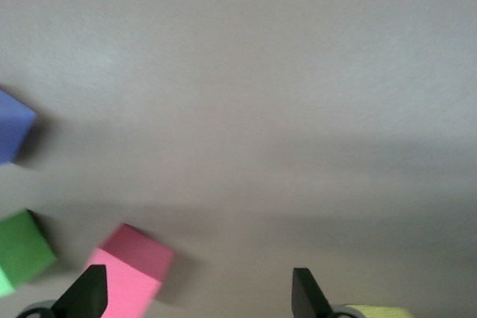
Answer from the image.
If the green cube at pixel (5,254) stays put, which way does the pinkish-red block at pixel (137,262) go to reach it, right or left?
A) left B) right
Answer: A) left
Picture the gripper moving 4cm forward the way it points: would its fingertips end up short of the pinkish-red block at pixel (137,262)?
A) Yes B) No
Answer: A) Yes
